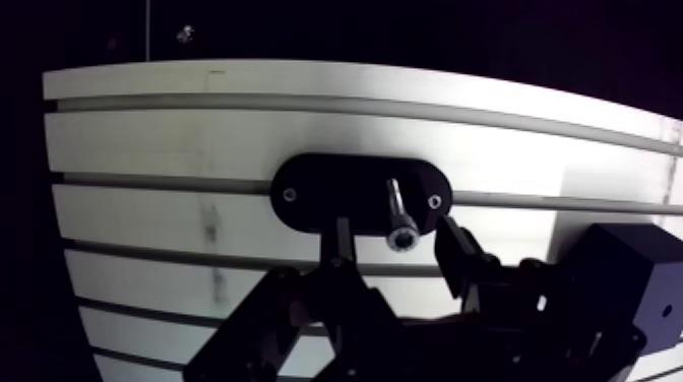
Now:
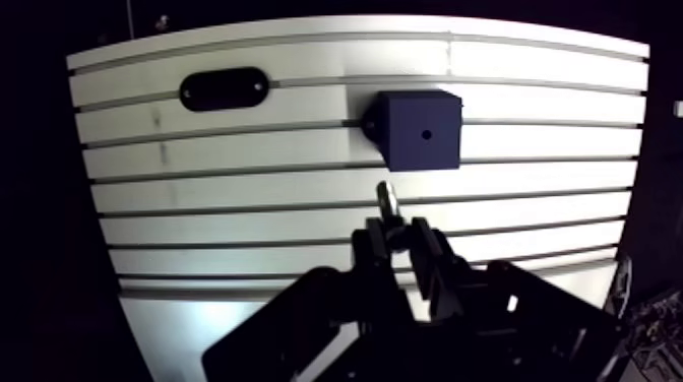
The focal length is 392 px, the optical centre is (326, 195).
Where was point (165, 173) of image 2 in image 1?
[218, 318]
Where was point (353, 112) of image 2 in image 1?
[555, 252]
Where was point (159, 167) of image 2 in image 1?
[207, 308]
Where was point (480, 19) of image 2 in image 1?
out of view
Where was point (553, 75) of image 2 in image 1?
out of view
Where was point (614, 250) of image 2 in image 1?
out of view
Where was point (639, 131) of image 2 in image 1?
out of view
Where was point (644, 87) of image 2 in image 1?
out of view
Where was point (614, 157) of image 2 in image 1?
out of view
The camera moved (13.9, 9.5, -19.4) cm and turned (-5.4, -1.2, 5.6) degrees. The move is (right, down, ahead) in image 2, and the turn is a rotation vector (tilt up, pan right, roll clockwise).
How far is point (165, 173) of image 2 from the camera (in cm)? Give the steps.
In image 1: (218, 318)
Lens distortion: too large to triangulate
Estimated depth ≈ 46.2 cm
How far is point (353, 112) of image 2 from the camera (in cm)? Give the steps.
In image 1: (555, 252)
Lens distortion: too large to triangulate
Estimated depth ≈ 43.4 cm
